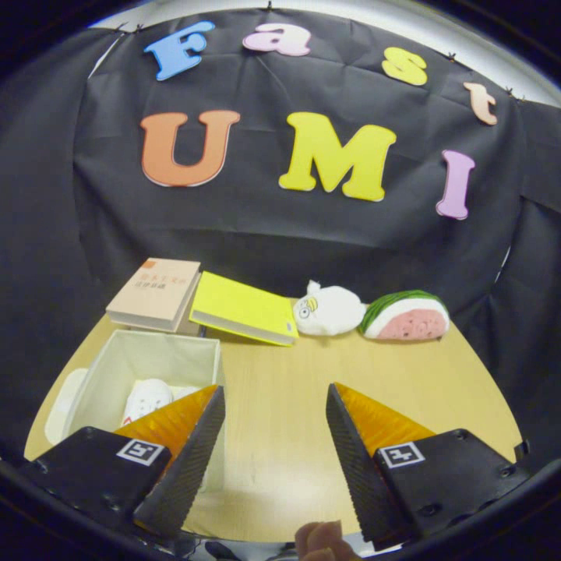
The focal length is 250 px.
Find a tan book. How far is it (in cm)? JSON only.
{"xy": [147, 306], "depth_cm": 46.7}
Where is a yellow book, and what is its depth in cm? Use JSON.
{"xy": [238, 308], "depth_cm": 56.5}
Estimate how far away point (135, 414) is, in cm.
29.9
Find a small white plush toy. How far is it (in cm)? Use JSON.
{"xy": [327, 310], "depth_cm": 60.2}
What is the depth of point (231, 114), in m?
0.548
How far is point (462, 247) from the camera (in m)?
0.816
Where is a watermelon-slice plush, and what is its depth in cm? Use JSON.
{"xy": [407, 316], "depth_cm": 60.4}
